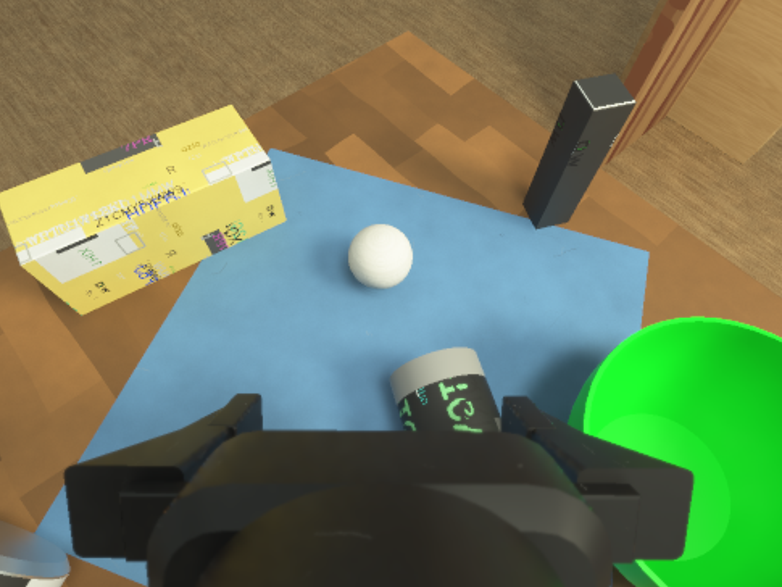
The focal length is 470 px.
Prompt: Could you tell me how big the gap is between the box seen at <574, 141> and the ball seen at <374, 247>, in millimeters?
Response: 94 mm

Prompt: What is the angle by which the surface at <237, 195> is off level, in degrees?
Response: 90 degrees

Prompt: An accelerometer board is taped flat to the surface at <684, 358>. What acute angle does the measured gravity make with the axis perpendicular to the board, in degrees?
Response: 72 degrees

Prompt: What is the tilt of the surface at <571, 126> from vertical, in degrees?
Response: 0 degrees

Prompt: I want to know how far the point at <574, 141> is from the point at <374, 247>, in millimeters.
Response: 125 mm

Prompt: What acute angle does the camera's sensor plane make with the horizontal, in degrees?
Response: 30 degrees

